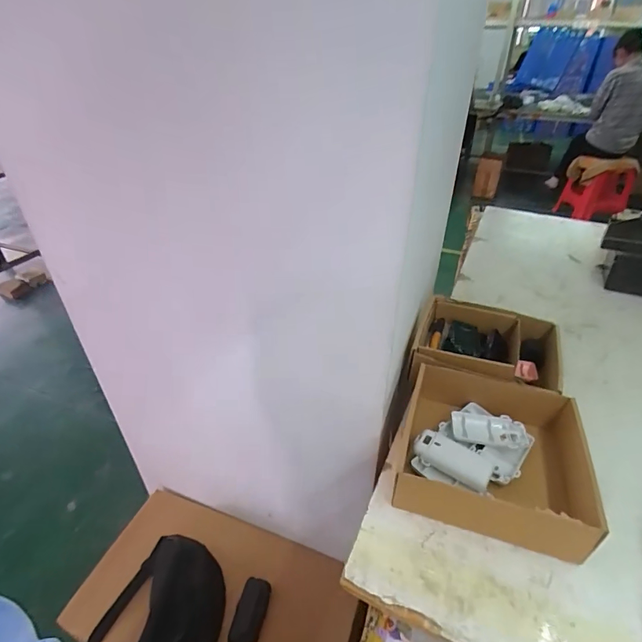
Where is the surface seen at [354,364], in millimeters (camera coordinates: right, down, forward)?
(46, 60, 546)

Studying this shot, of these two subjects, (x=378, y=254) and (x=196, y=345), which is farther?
(x=196, y=345)

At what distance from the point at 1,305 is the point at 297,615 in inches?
76.74

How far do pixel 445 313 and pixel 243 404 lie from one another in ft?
1.262

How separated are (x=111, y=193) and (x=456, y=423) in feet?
1.691

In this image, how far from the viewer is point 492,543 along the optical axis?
1.426 feet

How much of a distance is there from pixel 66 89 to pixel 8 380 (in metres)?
1.615

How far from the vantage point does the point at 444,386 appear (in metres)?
0.578

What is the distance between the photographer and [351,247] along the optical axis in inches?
16.99

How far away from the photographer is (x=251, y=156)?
12.71 inches

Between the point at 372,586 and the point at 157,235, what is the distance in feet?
1.502

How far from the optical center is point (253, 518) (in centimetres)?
83.5

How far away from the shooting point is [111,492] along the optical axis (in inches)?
47.10

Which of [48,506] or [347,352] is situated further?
[48,506]

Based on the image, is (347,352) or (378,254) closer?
(378,254)

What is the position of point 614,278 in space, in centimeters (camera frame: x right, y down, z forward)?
(61.6, -8.8, 83.8)

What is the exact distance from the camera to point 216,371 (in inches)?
26.30

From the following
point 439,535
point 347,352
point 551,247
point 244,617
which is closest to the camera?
point 439,535

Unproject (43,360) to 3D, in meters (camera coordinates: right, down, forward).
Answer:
(-1.111, 0.157, 1.600)

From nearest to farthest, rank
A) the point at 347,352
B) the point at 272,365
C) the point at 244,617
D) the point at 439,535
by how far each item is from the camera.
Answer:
the point at 439,535
the point at 347,352
the point at 272,365
the point at 244,617

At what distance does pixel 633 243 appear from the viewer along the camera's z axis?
0.798 meters

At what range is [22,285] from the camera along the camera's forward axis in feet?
6.311

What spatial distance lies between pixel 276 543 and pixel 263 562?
0.040 metres
